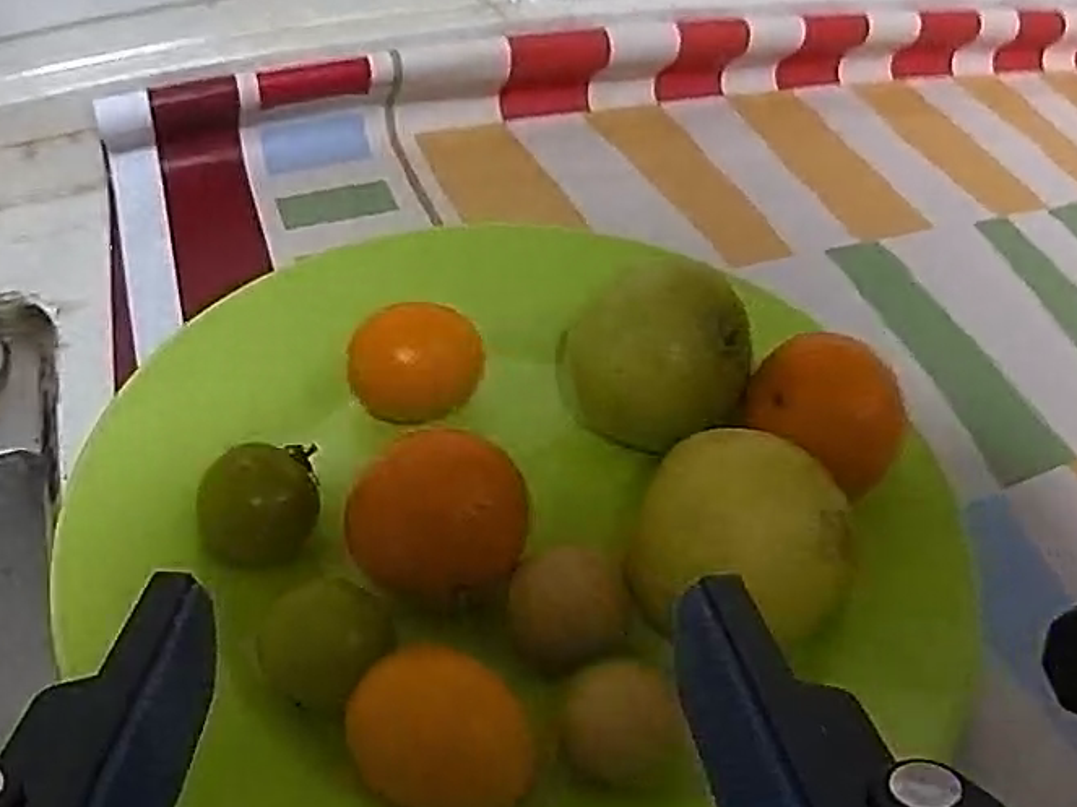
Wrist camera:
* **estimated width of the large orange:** 39 mm
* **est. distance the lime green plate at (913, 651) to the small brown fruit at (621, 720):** 76 mm
